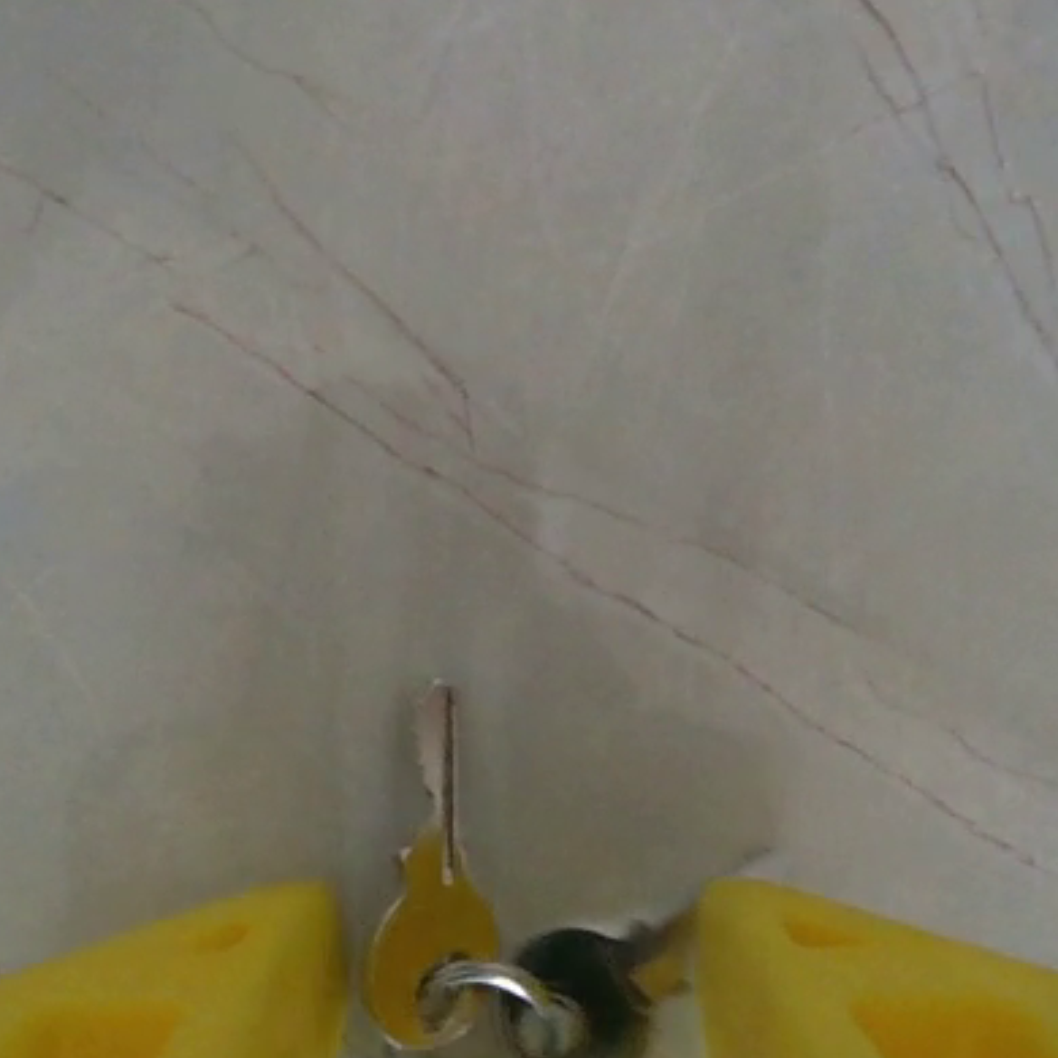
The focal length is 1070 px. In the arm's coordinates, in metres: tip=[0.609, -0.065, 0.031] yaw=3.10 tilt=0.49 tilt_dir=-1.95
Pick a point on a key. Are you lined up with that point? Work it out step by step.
Key: at (440, 923)
Where the gripper would land: (514, 935)
Offset right in the picture ≈ -0.007 m
Offset up in the picture ≈ 0.002 m
Picture right, in the arm's axes = (cos(yaw), sin(yaw)) = (cos(3.10), sin(3.10)) = (-0.999, 0.042)
Picture up, in the arm's axes = (-sin(yaw), cos(yaw)) = (-0.042, -0.999)
Move = offset right × picture right + offset up × picture up = -0.007 × (-0.999, 0.042) + 0.002 × (-0.042, -0.999) = (0.007, -0.002) m
New position = tip + move = (0.609, -0.065) + (0.007, -0.002) = (0.616, -0.067) m
Distance to move = √(0.007² + (-0.002)²) = 0.007 m
Lined up (within 0.02 m)? 0.007 < 0.02, so yes
